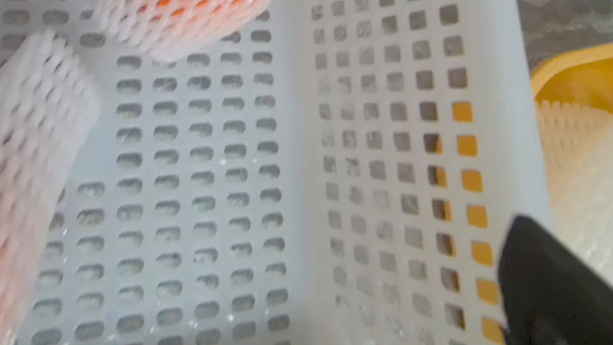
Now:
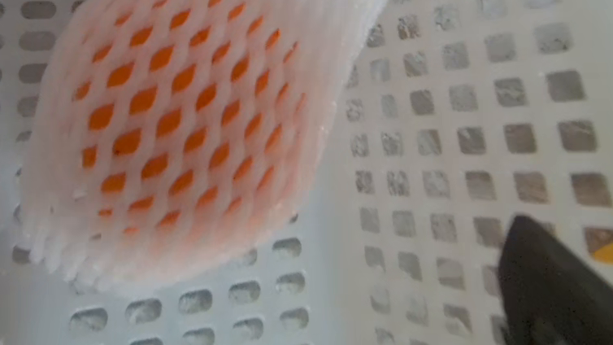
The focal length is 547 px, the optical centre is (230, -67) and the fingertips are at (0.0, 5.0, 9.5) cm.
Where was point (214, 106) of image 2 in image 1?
out of view
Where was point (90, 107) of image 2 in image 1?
out of view
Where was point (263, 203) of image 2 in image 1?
out of view
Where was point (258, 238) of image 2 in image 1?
[241, 13]
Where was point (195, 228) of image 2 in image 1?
out of view
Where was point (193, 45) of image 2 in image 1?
out of view
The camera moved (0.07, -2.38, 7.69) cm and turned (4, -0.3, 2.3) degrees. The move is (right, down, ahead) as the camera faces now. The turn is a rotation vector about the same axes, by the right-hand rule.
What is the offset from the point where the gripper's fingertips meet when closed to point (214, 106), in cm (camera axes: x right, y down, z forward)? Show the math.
In image 1: out of view, so can't triangulate
Depth by eye ≈ 12.3 cm
Right of the camera ≈ -0.4 cm
Down from the camera ≈ 3.6 cm
From the fingertips = (right, down, depth) - fingertips = (-0.4, 3.6, 12.3) - (0.0, 5.0, 9.5) = (-0.4, -1.4, 2.8) cm
Between the fingers? no
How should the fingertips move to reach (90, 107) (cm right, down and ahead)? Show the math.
In image 1: out of view, so can't triangulate
Depth by eye ≈ 12.3 cm
Right of the camera ≈ -3.1 cm
Down from the camera ≈ 3.6 cm
From the fingertips = (right, down, depth) - fingertips = (-3.1, 3.6, 12.3) - (0.0, 5.0, 9.5) = (-3.1, -1.4, 2.8) cm
Between the fingers? no
